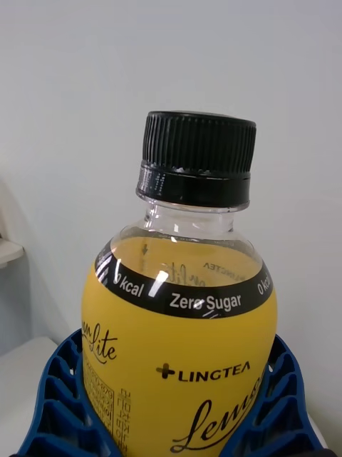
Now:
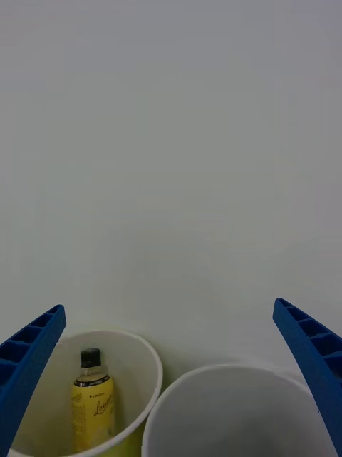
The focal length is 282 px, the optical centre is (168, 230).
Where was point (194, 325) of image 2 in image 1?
out of view
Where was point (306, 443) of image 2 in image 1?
out of view
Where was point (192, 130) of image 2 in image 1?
out of view
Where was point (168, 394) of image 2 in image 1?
out of view
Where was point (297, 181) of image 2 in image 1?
out of view
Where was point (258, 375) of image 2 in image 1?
out of view
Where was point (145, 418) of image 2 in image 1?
out of view
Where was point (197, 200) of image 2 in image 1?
out of view
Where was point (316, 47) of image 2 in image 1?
out of view
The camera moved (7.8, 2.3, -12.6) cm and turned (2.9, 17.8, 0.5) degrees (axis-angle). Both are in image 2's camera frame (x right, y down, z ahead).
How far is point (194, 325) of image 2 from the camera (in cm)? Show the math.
In image 1: out of view, so can't triangulate
Estimated depth: about 39.3 cm
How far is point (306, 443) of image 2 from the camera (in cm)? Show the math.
In image 1: out of view, so can't triangulate
Estimated depth: about 31.8 cm
